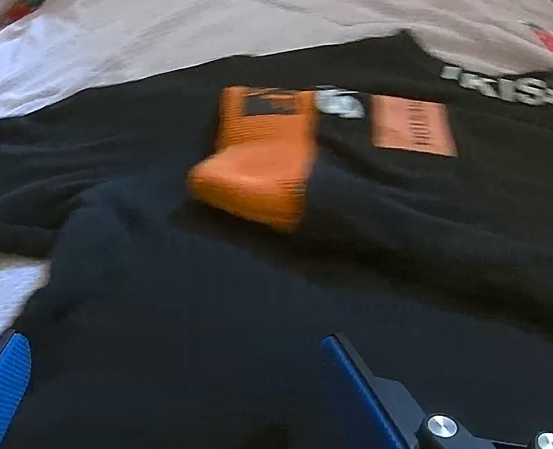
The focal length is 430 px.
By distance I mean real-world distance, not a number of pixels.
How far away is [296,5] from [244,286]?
282mm

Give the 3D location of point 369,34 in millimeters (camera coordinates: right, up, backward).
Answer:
(79, 145, -303)

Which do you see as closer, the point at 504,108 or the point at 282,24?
the point at 504,108

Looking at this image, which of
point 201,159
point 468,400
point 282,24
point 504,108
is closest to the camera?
point 468,400

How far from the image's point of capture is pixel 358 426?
3.61 inches

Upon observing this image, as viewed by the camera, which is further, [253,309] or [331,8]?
[331,8]

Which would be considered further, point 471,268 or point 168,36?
point 168,36

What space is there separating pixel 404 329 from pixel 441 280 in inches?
1.07

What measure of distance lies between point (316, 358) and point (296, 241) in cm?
5.4

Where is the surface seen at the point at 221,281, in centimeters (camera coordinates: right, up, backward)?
(-2.1, -2.2, -16.5)

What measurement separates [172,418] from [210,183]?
102 millimetres

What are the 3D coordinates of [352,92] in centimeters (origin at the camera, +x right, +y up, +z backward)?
(4.6, 7.5, -23.5)

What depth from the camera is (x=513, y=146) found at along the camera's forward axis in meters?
0.218

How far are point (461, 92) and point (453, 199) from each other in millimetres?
97

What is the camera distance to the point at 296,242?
0.181 metres

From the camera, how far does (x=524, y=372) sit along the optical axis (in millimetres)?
139

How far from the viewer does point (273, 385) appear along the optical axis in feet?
0.449

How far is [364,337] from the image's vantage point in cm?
15.0

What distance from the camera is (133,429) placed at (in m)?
0.124

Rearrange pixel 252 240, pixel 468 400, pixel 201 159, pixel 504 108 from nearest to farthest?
pixel 468 400 < pixel 252 240 < pixel 201 159 < pixel 504 108

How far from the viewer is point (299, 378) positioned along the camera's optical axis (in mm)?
139

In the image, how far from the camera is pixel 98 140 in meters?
0.233
